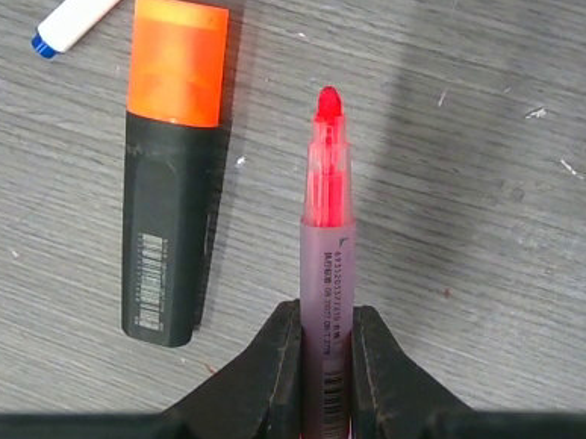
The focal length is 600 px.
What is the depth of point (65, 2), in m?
0.171
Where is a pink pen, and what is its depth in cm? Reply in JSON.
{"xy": [329, 227], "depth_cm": 11.8}
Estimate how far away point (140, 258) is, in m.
0.182
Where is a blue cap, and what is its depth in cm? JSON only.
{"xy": [43, 49], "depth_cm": 17.5}
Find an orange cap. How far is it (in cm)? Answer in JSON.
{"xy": [177, 35], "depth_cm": 15.9}
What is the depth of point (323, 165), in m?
0.113
